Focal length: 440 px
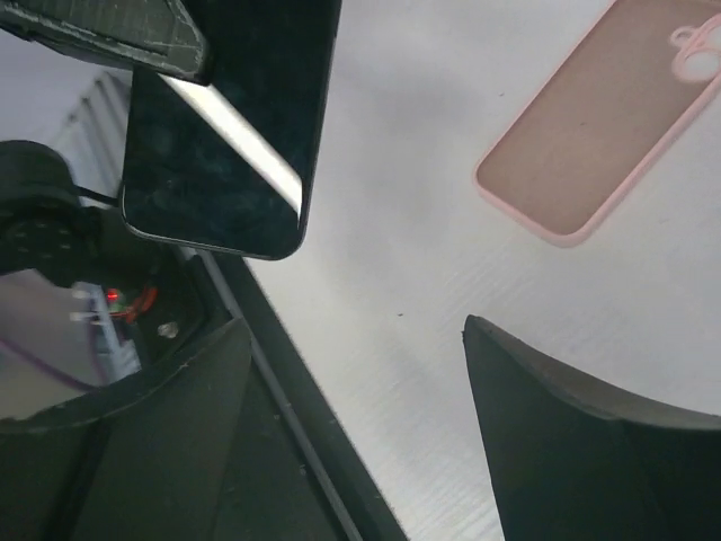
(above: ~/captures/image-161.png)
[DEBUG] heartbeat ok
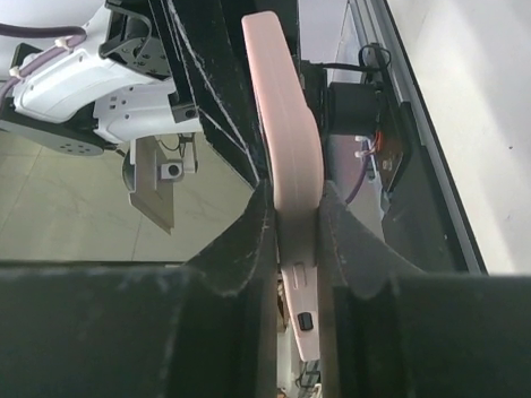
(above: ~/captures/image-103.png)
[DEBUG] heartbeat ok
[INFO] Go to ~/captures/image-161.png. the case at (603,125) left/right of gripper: right
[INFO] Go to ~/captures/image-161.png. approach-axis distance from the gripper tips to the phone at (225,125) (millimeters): 56
